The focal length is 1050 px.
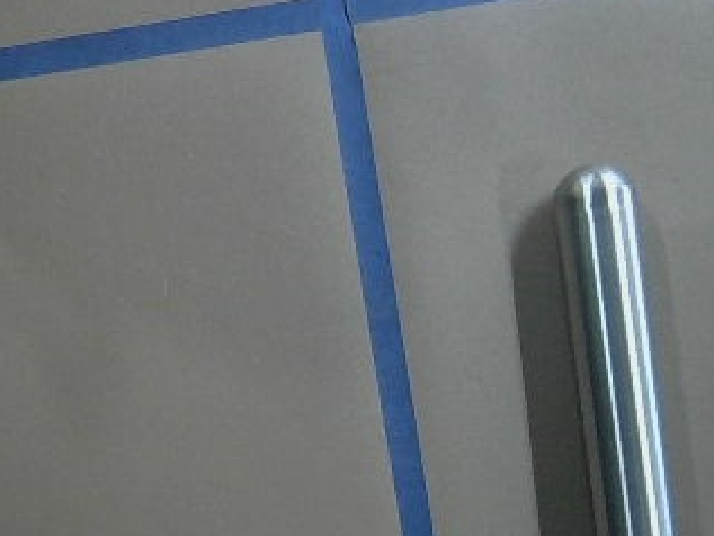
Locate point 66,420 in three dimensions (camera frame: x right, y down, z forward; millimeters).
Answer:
(-89, 46, 313)

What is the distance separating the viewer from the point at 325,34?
32.5 cm

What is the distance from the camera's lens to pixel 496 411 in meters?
0.33

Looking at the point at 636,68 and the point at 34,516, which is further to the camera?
the point at 636,68

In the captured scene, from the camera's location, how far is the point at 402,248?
1.064 ft

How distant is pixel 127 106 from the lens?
1.043 ft

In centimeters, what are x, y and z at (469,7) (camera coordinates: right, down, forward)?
(3.3, -7.8, 32.8)

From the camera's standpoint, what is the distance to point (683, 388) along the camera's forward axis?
0.33 m

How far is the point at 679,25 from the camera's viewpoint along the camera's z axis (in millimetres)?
335

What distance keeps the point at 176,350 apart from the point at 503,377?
101 mm

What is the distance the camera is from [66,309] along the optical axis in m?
0.31

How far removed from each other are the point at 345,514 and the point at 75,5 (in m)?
0.17

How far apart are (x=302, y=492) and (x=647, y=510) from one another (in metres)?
0.10

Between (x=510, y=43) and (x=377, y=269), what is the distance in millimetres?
79

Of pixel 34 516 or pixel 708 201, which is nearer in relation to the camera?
pixel 34 516

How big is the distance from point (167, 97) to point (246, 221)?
0.144 ft

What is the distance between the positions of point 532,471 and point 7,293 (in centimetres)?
17.0

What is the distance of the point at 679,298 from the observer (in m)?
0.33

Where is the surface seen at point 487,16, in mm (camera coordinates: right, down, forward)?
(39, -75, 329)

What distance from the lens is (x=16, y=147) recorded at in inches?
12.38
